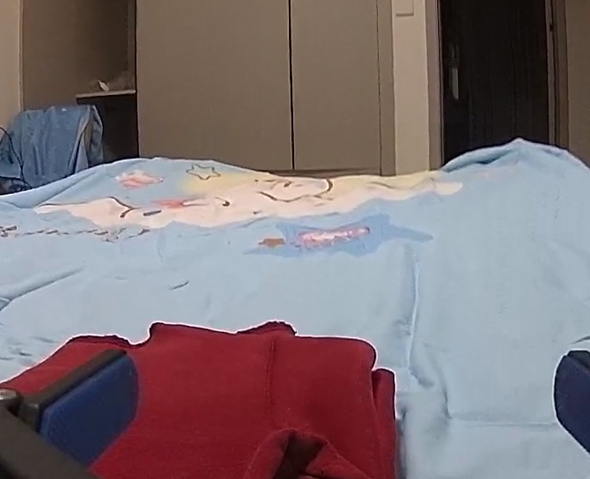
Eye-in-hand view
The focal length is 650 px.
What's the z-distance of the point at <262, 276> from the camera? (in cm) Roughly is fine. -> 83 cm
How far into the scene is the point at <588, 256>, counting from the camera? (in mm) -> 734 mm
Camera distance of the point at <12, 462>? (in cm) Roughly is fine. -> 7 cm
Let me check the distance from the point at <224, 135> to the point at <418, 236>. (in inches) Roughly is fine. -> 97 in
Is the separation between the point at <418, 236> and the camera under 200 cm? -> yep
